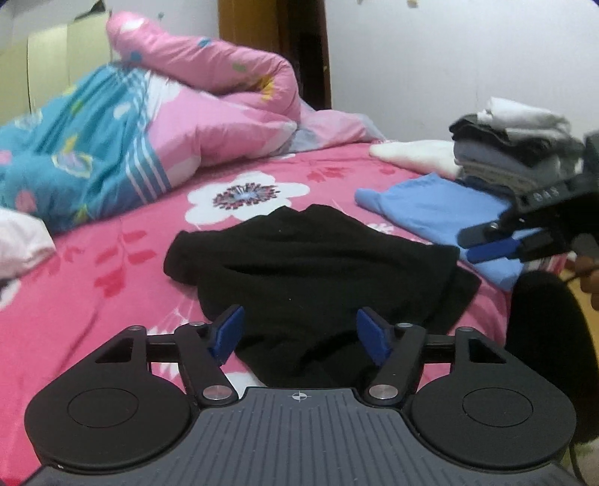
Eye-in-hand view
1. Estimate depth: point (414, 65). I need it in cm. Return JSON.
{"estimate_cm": 132.8}
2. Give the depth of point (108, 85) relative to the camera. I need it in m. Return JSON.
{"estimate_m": 0.569}
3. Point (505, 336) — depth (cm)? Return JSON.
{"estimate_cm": 22.9}
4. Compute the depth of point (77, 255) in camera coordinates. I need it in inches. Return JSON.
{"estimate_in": 15.0}
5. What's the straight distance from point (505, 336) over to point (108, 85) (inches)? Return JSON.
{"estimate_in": 40.1}
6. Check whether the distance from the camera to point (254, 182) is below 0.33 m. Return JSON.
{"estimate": false}
